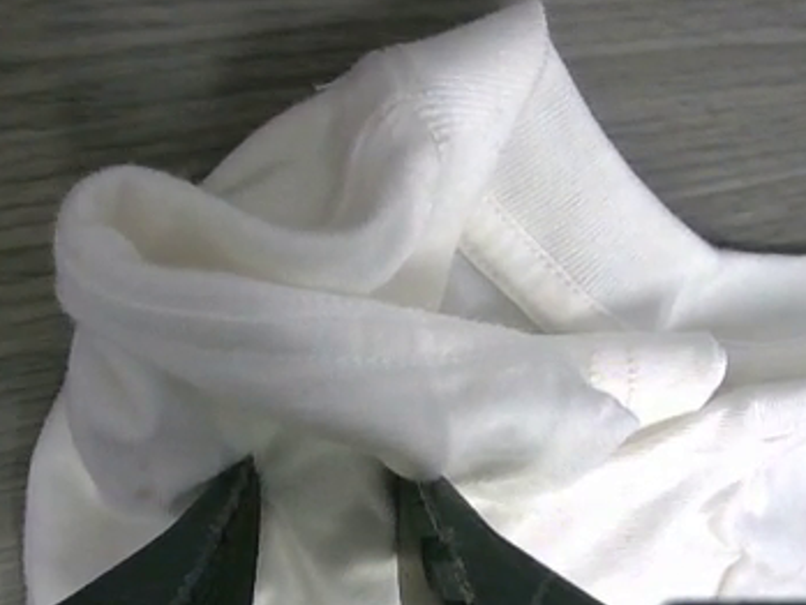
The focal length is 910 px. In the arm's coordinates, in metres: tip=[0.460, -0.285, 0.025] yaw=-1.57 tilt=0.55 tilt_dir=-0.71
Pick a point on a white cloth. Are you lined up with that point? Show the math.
White cloth: at (423, 280)
Spot straight below the gripper: (330, 476)
Offset right in the image: about 0.013 m
Offset up in the image: about 0.034 m
Image right, in the arm's axes = (cos(yaw), sin(yaw)) = (cos(-1.57), sin(-1.57)) = (0.001, -1.000)
Image up, in the arm's axes = (-sin(yaw), cos(yaw)) = (1.000, 0.001)
Move = offset right * image right + offset up * image up = 0.013 * (0.001, -1.000) + 0.034 * (1.000, 0.001) = (0.034, -0.013) m
Target = tip + move = (0.460, -0.285) + (0.034, -0.013) = (0.494, -0.298) m
Length of the move = sqrt(0.034^2 + (-0.013)^2) = 0.036 m
Lined up (within 0.02 m)? 0.036 >= 0.02, so no
